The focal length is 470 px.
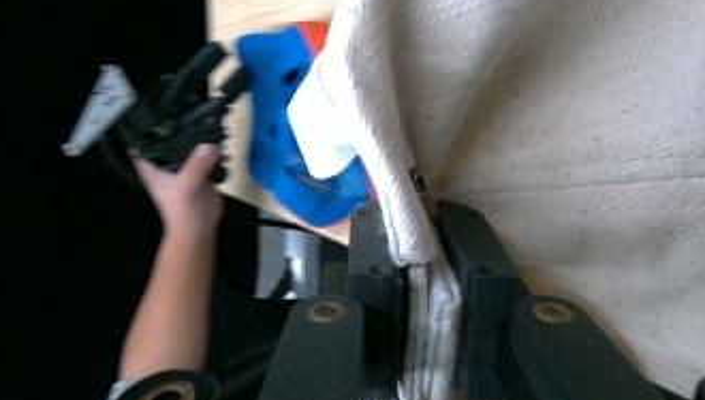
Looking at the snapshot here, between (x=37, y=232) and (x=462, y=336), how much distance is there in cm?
126.6

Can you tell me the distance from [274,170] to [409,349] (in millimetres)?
403

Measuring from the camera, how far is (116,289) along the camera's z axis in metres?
1.24

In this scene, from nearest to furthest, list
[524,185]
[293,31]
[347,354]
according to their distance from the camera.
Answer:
[347,354] → [524,185] → [293,31]

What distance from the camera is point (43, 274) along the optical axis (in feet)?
3.71

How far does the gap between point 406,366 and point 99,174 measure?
4.067 ft

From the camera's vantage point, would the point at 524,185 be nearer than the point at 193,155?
Yes

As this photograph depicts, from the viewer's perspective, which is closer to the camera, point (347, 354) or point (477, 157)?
point (347, 354)

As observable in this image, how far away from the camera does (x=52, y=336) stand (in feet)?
3.85

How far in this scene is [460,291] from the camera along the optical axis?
0.08 m

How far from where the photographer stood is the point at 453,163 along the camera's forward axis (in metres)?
0.12

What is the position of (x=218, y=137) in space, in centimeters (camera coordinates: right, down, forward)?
(-13.0, -6.0, 46.1)

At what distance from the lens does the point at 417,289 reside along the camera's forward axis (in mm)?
79

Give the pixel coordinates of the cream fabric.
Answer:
[616, 114]

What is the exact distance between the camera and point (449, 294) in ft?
0.26

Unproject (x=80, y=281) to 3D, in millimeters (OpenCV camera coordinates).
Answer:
(-680, 204, 1184)

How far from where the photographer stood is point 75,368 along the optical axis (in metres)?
1.23

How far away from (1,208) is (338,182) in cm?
97.1
